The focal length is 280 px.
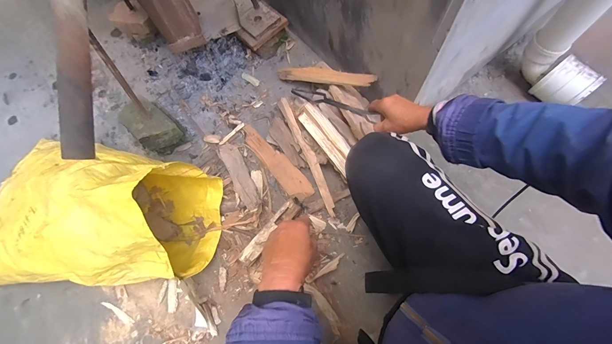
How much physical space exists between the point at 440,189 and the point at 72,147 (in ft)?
1.969

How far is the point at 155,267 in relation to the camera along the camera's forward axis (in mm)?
592

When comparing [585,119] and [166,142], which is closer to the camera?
[585,119]

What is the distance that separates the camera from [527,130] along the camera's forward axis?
0.315 meters

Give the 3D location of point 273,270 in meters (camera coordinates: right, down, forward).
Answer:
(-0.037, 0.112, 0.322)

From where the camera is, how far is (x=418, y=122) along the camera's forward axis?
44.7 cm

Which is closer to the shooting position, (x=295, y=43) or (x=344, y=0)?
(x=344, y=0)

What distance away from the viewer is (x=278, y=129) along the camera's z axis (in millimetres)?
776

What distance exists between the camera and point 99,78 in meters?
0.972

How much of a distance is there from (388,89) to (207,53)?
0.599 meters

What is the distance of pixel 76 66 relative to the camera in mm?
477

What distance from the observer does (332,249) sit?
71.8cm

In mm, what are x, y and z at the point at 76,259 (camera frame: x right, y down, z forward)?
(-463, 176, 572)

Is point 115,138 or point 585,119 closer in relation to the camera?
point 585,119

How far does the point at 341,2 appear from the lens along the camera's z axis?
642 mm

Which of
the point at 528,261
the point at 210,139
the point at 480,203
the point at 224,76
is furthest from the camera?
the point at 224,76

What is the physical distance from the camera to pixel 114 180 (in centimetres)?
56.8

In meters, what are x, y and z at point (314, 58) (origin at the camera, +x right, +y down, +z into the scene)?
(0.026, -0.357, 0.894)

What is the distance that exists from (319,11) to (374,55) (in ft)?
0.659

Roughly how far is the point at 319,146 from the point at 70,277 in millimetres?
629

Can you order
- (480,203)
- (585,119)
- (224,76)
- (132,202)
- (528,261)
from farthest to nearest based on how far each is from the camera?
1. (224,76)
2. (480,203)
3. (132,202)
4. (528,261)
5. (585,119)

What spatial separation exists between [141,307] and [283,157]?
51.0 centimetres

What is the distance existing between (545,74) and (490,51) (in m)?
0.183
